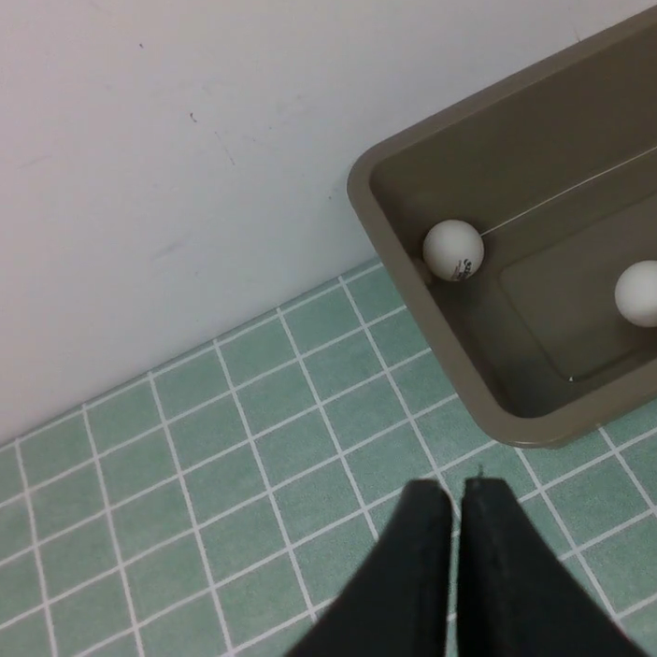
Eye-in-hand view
In reality, the corner ball is 1.6 inches wide.
The estimated depth of the box from the camera is 15.8 inches.
